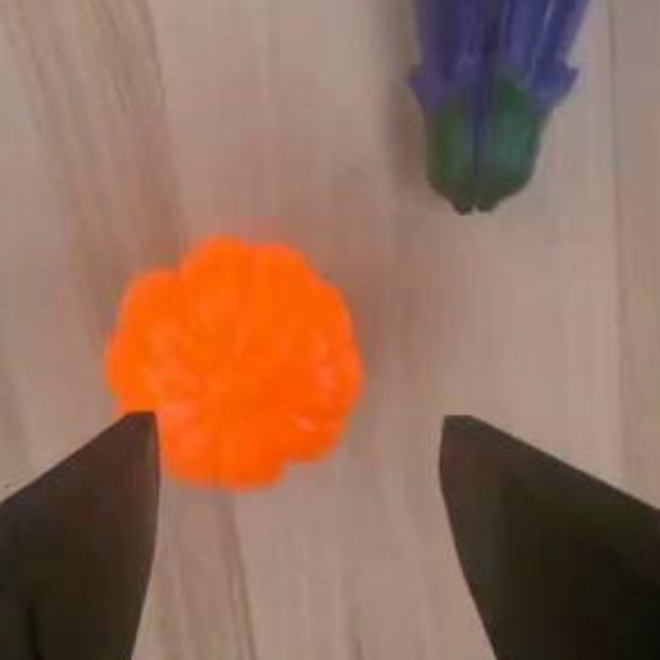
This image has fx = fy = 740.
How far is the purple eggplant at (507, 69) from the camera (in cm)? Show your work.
Physical size: about 2.9 cm
Edges: (414, 68), (577, 70)
Size in pixels = sqrt((577 - 414)^2 + (70 - 68)^2) = 163 px
Distance from the camera = focal length * physical size / size in pixels = 740 * 2.9 / 163 = 13.2 cm
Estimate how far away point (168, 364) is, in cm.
13.7
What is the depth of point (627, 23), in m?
0.152
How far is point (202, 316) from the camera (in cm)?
13.6
